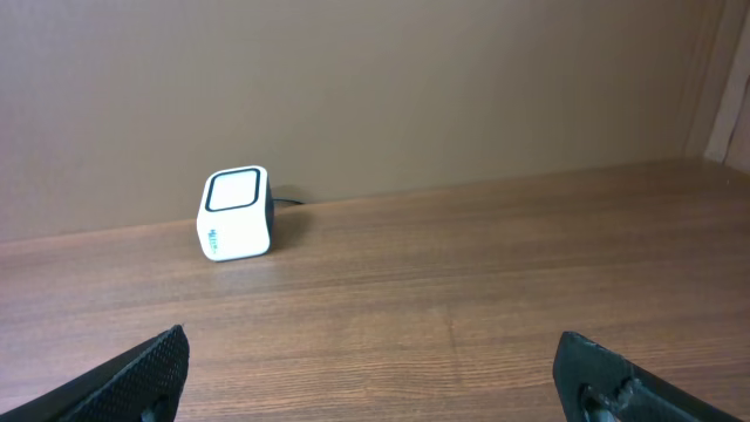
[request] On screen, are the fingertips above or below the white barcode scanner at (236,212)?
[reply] below
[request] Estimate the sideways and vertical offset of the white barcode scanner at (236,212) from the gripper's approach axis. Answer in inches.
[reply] left by 6.9, down by 5.3
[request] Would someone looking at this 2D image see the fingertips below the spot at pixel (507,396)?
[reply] no
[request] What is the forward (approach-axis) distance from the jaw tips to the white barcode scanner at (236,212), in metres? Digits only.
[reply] 0.368
